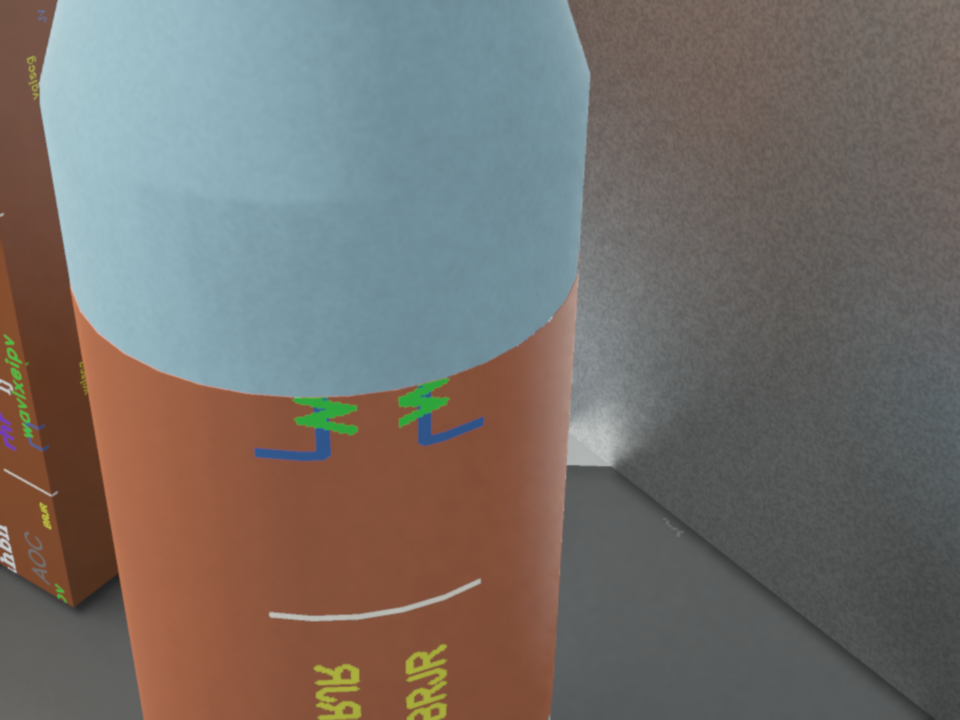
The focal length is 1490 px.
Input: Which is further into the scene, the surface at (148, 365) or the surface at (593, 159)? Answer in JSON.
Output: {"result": "surface at (593, 159)"}
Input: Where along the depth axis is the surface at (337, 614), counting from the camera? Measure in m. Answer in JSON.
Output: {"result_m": 0.171}
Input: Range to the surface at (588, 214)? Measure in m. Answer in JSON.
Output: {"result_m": 0.299}
